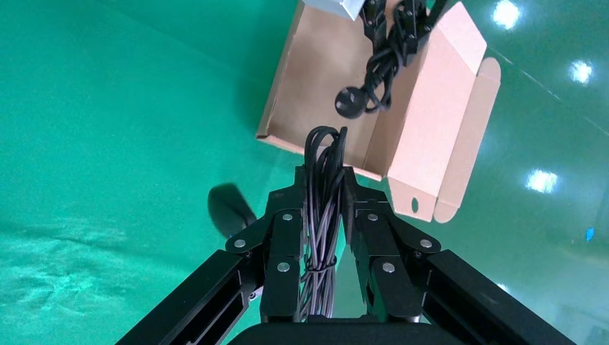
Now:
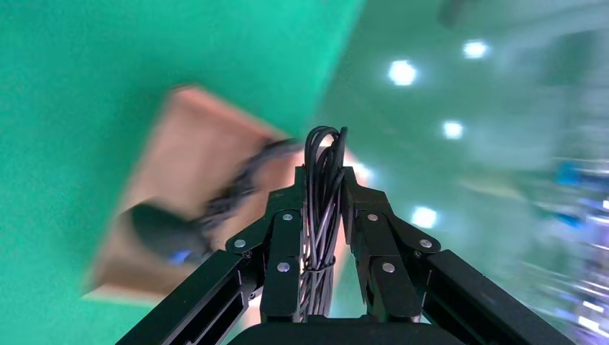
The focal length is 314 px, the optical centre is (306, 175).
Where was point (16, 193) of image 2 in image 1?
[203, 66]
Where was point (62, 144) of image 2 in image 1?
[231, 25]
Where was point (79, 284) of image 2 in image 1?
[249, 150]
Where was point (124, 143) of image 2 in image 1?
[276, 25]
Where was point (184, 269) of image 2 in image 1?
hidden
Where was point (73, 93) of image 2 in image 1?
out of view
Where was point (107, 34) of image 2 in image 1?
out of view
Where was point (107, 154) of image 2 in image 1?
[263, 35]
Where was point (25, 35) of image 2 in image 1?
out of view
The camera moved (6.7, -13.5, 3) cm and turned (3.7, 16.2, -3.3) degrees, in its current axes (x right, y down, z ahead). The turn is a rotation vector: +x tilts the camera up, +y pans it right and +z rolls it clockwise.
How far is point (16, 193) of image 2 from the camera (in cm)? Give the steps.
Match in image 1: (203, 66)
Lens distortion: small
With the camera's turn undone = (203, 66) rotated by (-3.7, -16.2, 3.3) degrees = (102, 65)
Parallax in y = 65 - 193 = -128 px
Pixels from centre = 65 - 175 = -110 px
Depth = (focal length · move down - pixels from centre · move ahead) / parallax = (314 · (-13.5) - (-110) · 3) / (-128) = (-4239 - (-330)) / (-128) = -3909 / (-128) = 30.5 cm
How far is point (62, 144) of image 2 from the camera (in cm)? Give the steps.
Match in image 1: (231, 25)
Lens distortion: small
With the camera's turn undone = (231, 25) rotated by (-3.7, -16.2, 3.3) degrees = (141, 27)
Parallax in y = 27 - 144 = -117 px
Pixels from centre = 27 - 175 = -148 px
Depth = (focal length · move down - pixels from centre · move ahead) / parallax = (314 · (-13.5) - (-148) · 3) / (-117) = (-4239 - (-444)) / (-117) = -3795 / (-117) = 32.4 cm
